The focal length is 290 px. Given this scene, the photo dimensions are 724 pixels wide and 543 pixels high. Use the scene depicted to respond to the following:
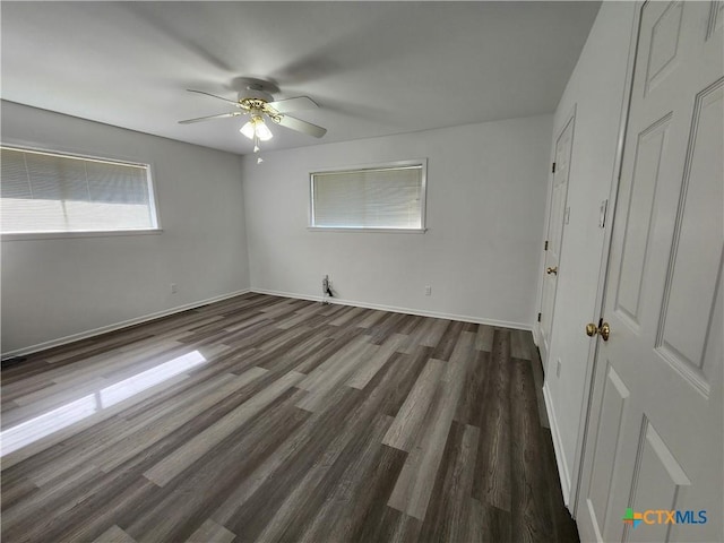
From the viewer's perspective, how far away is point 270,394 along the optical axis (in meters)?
2.25

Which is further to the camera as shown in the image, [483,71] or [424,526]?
[483,71]

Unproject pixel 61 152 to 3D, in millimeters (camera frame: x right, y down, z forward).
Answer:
(-3136, -1246, 3002)

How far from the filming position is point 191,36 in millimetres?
1727

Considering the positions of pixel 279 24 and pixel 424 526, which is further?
pixel 279 24

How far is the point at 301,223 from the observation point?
15.2ft

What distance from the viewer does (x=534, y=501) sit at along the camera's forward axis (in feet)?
4.56

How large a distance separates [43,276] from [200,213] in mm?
1893

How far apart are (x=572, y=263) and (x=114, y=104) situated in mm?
4038

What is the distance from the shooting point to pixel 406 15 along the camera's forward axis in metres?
1.55

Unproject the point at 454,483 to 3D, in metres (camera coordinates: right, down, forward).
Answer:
(0.48, 1.10, 1.49)

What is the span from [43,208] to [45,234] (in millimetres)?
266

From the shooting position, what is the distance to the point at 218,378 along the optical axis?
2467 millimetres

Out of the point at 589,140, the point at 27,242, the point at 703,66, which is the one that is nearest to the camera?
the point at 703,66

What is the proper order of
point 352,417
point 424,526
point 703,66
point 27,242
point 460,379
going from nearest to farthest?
point 703,66 < point 424,526 < point 352,417 < point 460,379 < point 27,242

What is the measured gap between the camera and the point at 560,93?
98.0 inches

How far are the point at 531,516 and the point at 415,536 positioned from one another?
21.7 inches

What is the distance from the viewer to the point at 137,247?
3693 millimetres

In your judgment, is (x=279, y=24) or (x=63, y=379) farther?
(x=63, y=379)

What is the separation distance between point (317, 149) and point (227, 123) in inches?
52.8

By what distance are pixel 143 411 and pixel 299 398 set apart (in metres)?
1.10

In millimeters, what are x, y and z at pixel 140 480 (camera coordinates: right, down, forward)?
(-1172, 1106, 1523)

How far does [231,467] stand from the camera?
5.22 feet
